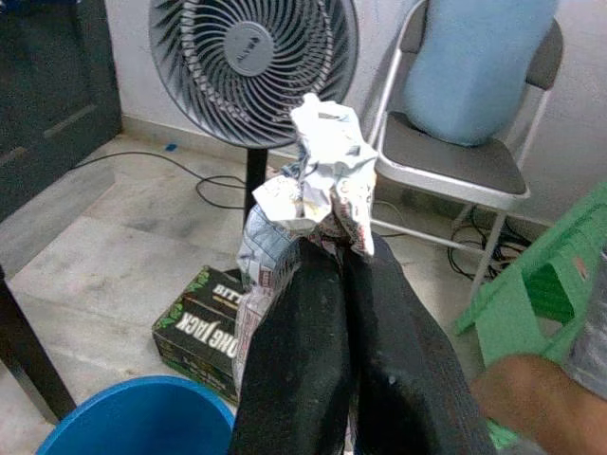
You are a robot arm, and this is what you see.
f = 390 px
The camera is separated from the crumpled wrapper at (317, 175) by 0.072 m.
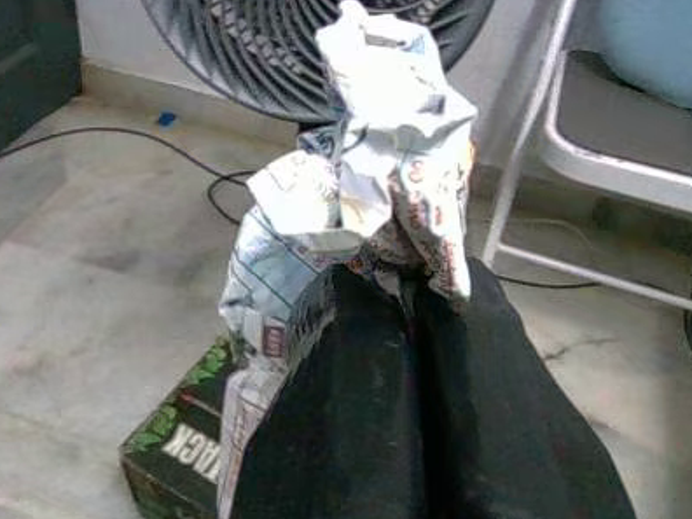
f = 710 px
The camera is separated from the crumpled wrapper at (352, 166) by 0.073 m.
